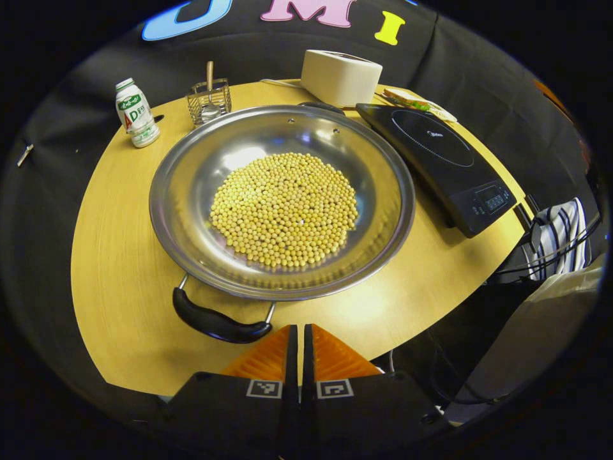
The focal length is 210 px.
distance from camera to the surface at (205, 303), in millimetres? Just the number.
182

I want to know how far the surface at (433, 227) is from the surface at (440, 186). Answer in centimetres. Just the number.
6.8

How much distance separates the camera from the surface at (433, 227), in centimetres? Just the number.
26.1

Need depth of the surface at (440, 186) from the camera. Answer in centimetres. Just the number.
24.3

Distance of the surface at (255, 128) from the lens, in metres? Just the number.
0.249

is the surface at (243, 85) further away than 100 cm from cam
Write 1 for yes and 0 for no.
0

